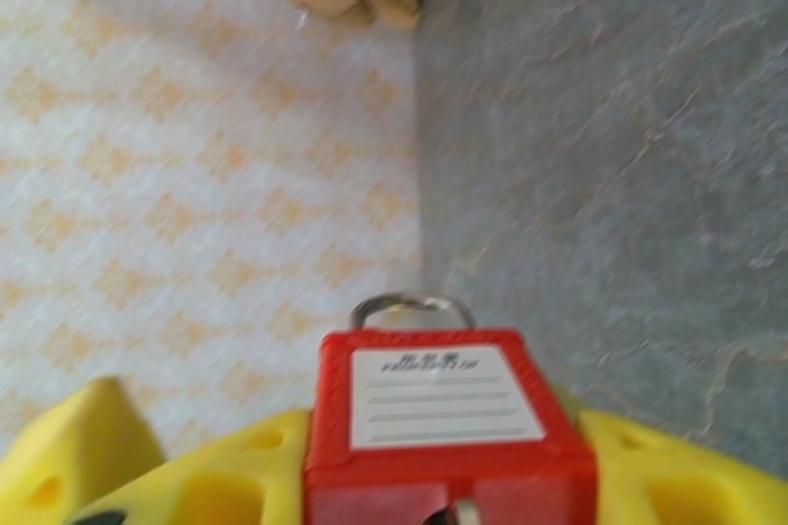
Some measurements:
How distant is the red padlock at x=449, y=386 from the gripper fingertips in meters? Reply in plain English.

The separation between the fingertips and the red padlock at x=449, y=386 measures 0.011 meters.

